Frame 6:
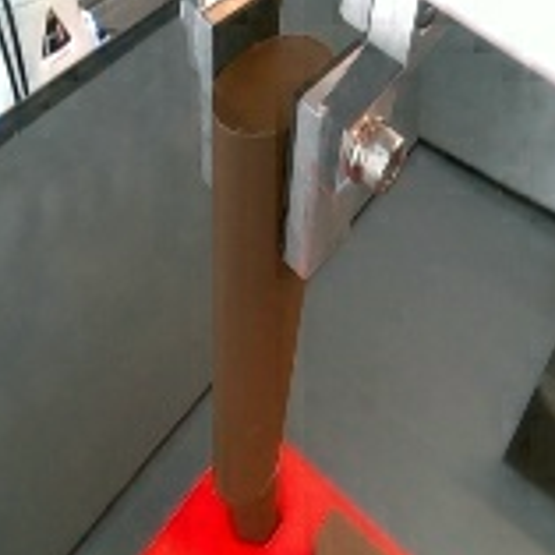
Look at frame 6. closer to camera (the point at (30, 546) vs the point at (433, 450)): The point at (30, 546)
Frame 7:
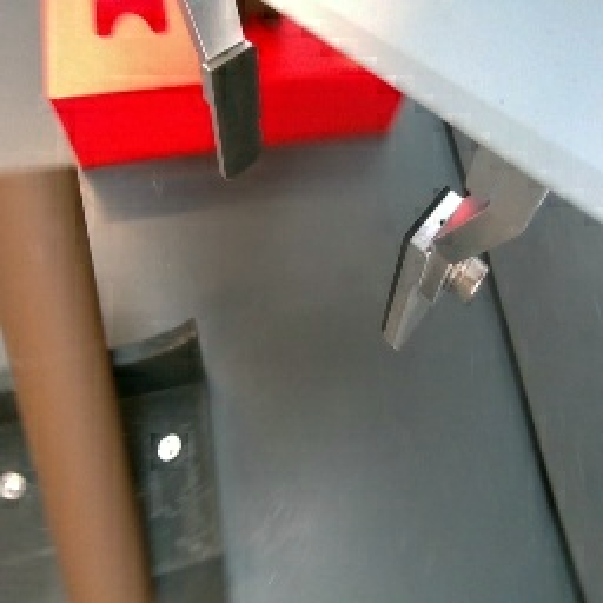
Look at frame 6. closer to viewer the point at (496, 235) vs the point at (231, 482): The point at (231, 482)
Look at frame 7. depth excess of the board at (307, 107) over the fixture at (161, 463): 57 mm
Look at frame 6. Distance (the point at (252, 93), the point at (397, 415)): 363 mm
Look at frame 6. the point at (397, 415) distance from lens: 459 mm
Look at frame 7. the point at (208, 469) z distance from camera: 202 mm
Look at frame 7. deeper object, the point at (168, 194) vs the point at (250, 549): The point at (168, 194)
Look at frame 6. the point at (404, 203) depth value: 595 mm
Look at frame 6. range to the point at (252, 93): 132 mm
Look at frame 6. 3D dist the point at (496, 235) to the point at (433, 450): 210 mm
